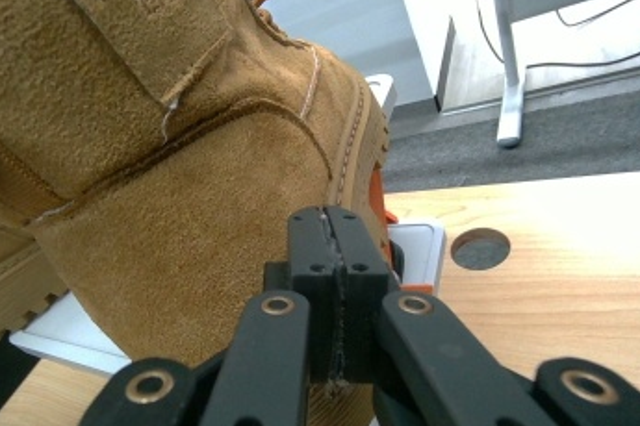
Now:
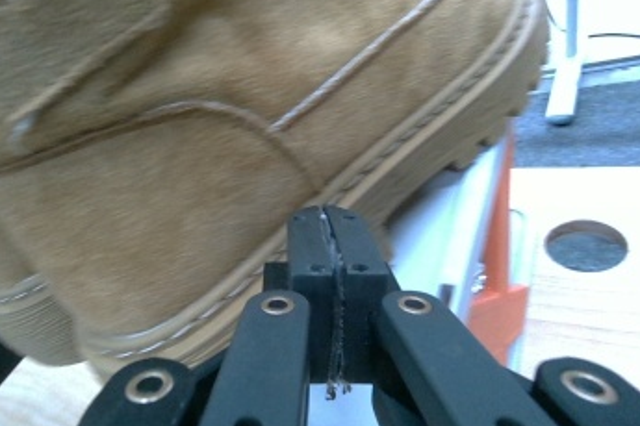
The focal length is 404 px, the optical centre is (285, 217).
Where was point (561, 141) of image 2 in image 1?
[511, 162]
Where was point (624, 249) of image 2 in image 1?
[508, 249]
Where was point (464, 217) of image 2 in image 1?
hidden
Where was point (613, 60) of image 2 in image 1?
[551, 86]
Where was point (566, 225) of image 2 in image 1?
[467, 233]
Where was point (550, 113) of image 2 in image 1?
[500, 137]
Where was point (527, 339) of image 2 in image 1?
hidden
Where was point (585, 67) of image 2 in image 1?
[527, 94]
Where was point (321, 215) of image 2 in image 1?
on the gripper
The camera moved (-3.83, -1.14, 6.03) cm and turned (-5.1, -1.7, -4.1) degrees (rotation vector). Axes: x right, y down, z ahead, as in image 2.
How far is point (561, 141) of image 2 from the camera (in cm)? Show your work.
Same point in image 1: (511, 162)
Lens distortion: small
Corrected for the turn = (511, 162) rotated by (5.1, 1.7, 4.1) degrees = (535, 141)
Disparity in x = 535 - 561 = -26 px
Pixels from centre = 535 - 285 = 250 px
Depth = (focal length * move right - pixels from centre * move ahead) / disparity = (404 * (-3.83) - 250 * 6.03) / (-26) = (-1547.32 - 1507.5) / (-26) = -3054.82 / (-26) = 117.5 cm
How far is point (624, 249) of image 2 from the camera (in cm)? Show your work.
Same point in image 1: (508, 249)
Lens distortion: small
Corrected for the turn = (508, 249) rotated by (5.1, 1.7, 4.1) degrees = (521, 230)
Disparity in x = 521 - 624 = -103 px
Pixels from centre = 521 - 285 = 236 px
Depth = (focal length * move right - pixels from centre * move ahead) / disparity = (404 * (-3.83) - 236 * 6.03) / (-103) = (-1547.32 - 1423.08) / (-103) = -2970.4 / (-103) = 28.8 cm
